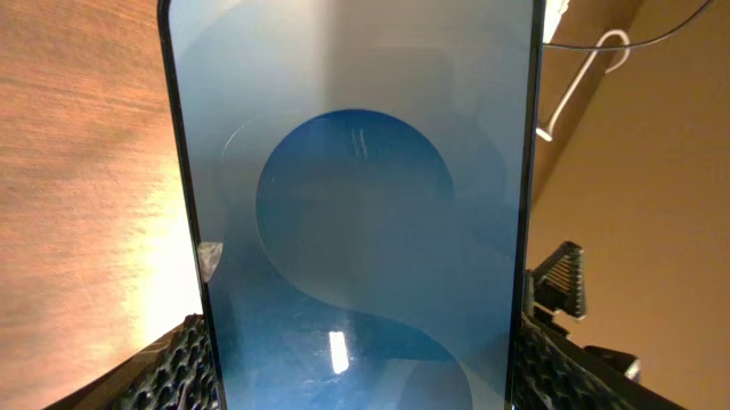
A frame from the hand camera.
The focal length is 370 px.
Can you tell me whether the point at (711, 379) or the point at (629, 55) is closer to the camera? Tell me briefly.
The point at (711, 379), it seems.
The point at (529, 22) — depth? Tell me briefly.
It's roughly 2.9 inches from the lens.
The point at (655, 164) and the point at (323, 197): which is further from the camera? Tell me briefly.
The point at (655, 164) lies farther out.
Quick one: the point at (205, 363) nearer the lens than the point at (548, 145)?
Yes
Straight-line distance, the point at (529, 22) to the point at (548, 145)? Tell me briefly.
Around 28.9 inches, point to point.
